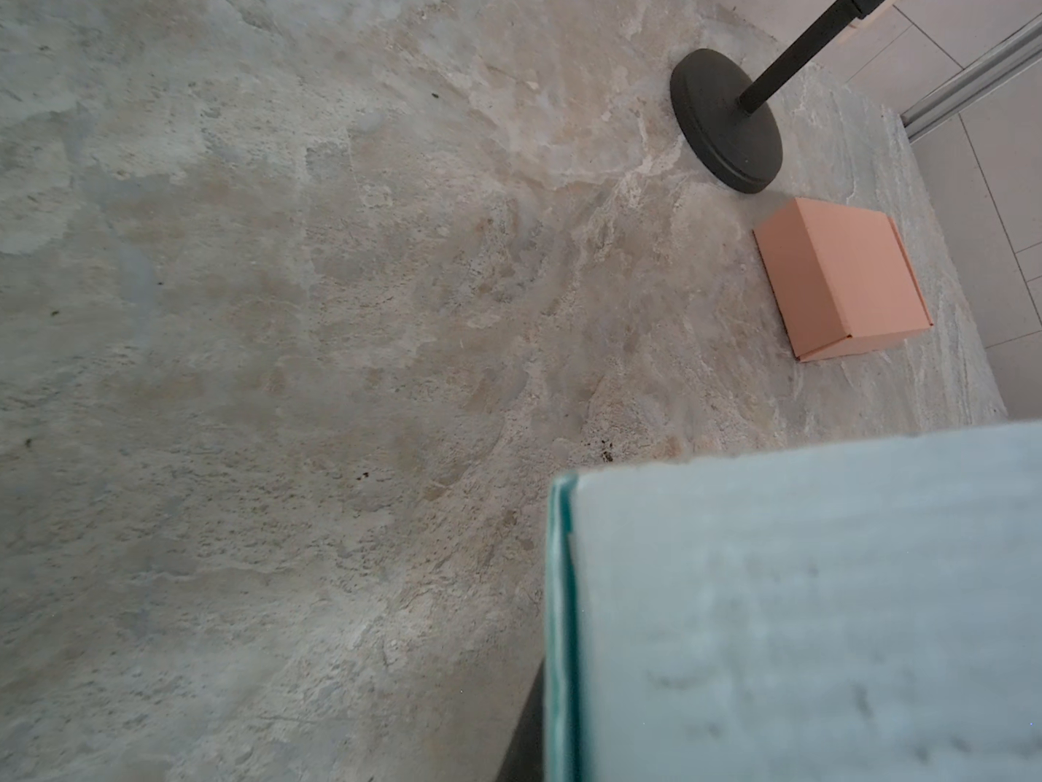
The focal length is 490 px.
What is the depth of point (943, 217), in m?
0.695
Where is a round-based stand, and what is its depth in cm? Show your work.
Location: (735, 138)
Endpoints: (686, 57), (766, 185)
Apparent span = sqrt((766 - 686)^2 + (185 - 57)^2) = 151 px
Physical span ≈ 11.1 cm
Distance from the camera = focal length * physical span / apparent span = 490 * 11.1 / 151 = 36.0 cm
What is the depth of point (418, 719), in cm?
17.5
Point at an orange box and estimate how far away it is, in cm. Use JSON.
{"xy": [832, 250], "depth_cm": 35.7}
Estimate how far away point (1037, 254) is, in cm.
61.4
